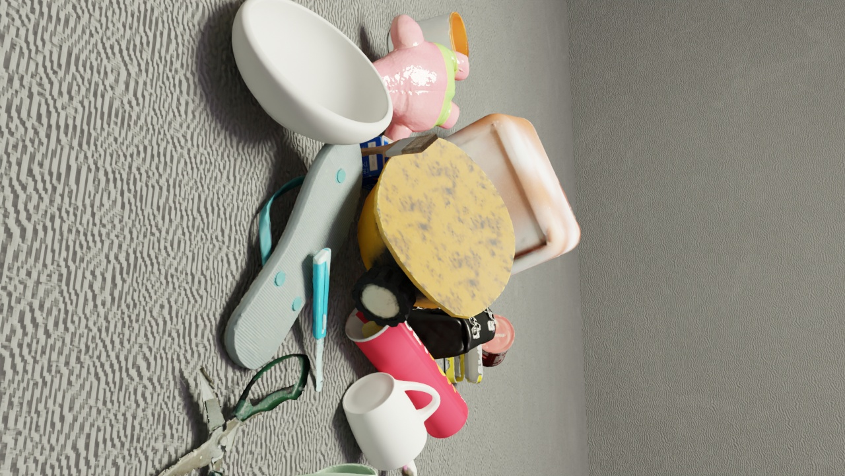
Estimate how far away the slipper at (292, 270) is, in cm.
62.1
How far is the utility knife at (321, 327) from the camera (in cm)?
63.9
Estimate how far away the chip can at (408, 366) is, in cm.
78.8
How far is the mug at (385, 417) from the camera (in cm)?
73.1
